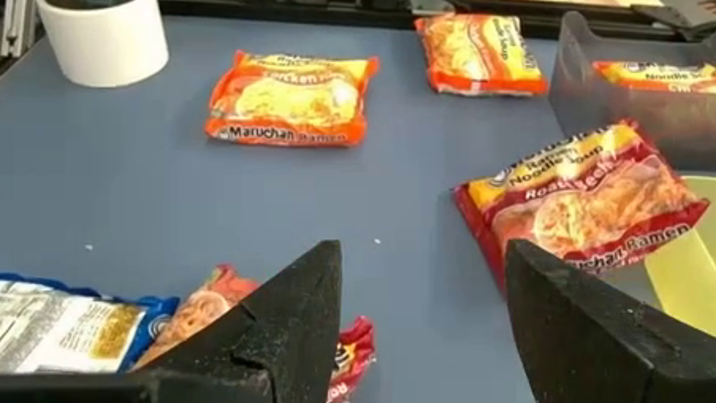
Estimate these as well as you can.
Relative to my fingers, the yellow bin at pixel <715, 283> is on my right.
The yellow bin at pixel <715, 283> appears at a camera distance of 27 centimeters.
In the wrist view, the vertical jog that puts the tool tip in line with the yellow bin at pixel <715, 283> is 9 centimeters down.
